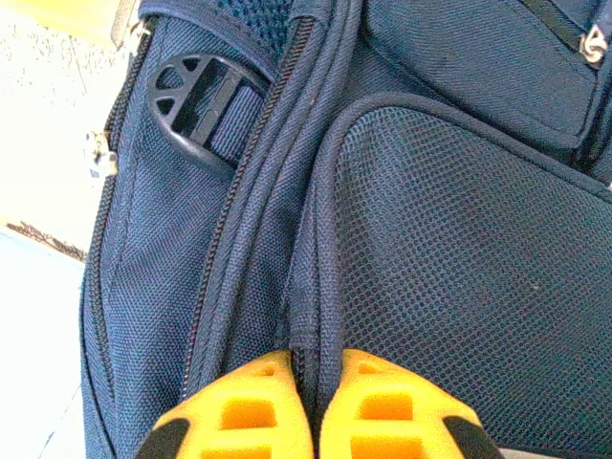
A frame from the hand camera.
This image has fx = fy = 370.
distance between the bag at x=449, y=239 and the point at x=336, y=372 - 57 mm.
more remote of the point at x=292, y=276 and the bag at x=449, y=239 - The bag at x=449, y=239.
distance camera to the point at x=190, y=82 - 103 mm.
the point at x=127, y=114 vs the point at x=336, y=372 closest - The point at x=336, y=372.
camera depth of the point at x=221, y=122 - 105 mm.
